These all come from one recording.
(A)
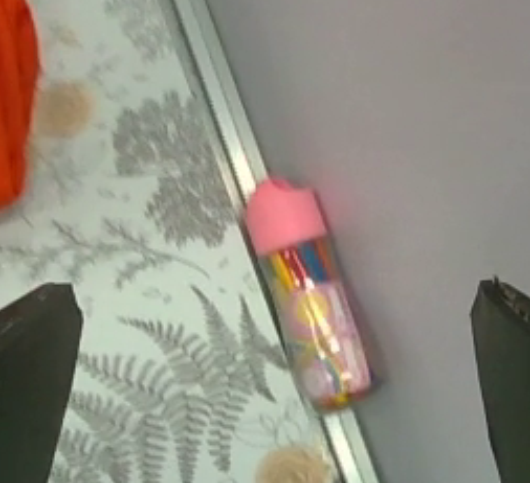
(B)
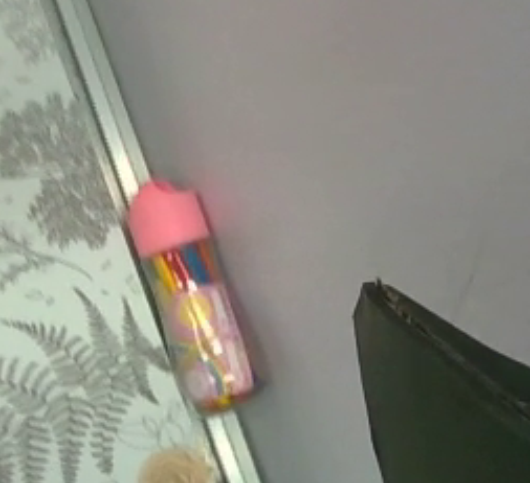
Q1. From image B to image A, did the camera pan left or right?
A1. Left

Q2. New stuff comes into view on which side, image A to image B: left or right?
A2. Right

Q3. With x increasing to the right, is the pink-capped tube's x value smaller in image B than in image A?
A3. Yes

